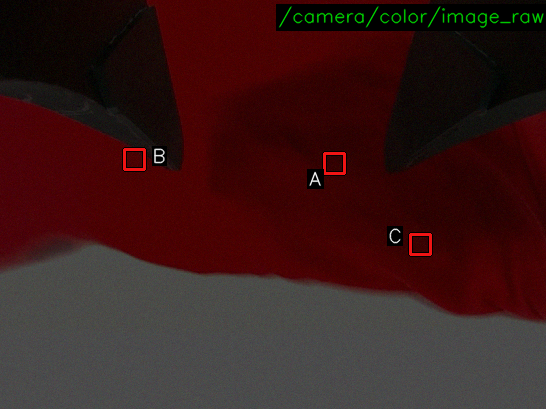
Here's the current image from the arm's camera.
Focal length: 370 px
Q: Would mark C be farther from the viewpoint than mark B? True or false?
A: false
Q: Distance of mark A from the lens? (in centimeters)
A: 16.8 centimetres
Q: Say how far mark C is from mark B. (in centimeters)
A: 14.4 centimetres
